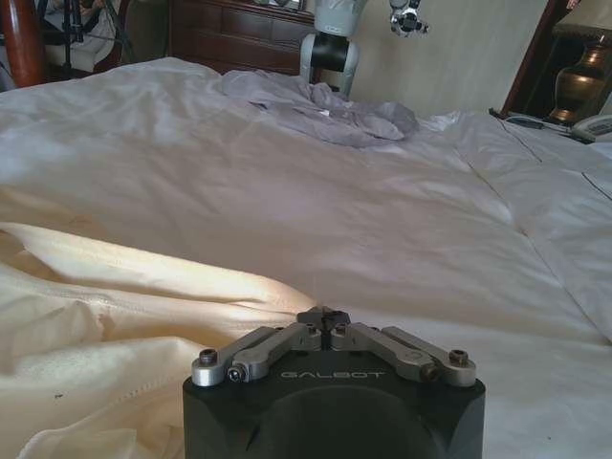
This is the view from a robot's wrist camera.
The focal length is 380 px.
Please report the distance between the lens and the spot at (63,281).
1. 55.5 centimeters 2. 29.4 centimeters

2.

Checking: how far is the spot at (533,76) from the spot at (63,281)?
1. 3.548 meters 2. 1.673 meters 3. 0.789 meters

1.

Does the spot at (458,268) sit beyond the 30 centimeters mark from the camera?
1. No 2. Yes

2.

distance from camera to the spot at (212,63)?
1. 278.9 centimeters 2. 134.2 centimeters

1.

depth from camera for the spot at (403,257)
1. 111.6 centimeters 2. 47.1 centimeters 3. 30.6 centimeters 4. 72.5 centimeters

2.

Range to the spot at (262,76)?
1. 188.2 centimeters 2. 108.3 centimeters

2.

